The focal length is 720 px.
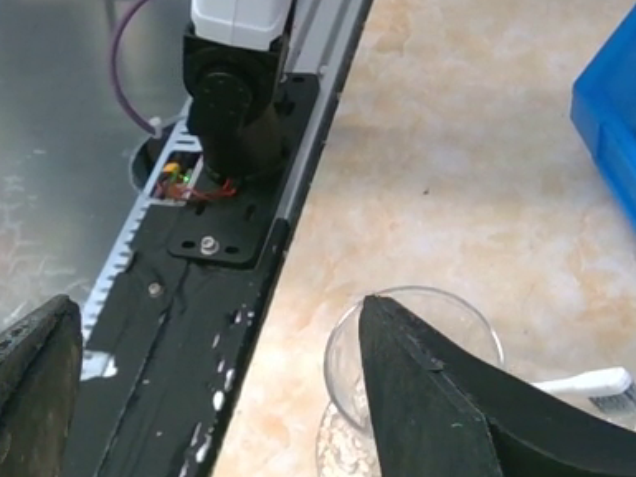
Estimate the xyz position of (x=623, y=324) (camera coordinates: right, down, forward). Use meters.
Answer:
(0.178, 0.050, 0.440)

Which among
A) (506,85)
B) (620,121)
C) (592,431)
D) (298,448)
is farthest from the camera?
(506,85)

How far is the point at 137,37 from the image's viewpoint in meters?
0.701

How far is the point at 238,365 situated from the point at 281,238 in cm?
10.3

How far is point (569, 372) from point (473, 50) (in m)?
0.292

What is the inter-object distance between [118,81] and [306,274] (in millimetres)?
298

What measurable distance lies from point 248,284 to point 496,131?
21.8 centimetres

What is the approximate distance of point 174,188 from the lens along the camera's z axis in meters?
0.564

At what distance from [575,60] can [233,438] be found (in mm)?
390

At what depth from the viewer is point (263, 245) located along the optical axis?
1.692 ft

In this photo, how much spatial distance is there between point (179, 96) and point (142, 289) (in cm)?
21.0

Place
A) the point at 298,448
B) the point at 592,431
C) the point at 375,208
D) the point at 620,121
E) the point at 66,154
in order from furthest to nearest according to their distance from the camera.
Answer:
the point at 66,154, the point at 375,208, the point at 620,121, the point at 298,448, the point at 592,431

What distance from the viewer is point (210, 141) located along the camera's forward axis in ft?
1.653

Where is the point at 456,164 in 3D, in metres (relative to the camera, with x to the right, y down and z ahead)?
(0.100, -0.055, 0.535)

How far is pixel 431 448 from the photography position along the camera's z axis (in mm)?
103

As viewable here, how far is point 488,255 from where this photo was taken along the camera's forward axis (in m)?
0.484

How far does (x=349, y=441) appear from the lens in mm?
424

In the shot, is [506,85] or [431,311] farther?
[506,85]

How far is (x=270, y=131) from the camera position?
0.517 meters

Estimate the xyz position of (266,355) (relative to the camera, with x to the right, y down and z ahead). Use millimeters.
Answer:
(-34, 76, 468)

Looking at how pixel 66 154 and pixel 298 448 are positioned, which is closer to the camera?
pixel 298 448

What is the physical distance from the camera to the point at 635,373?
0.422m

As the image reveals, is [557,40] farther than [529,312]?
Yes
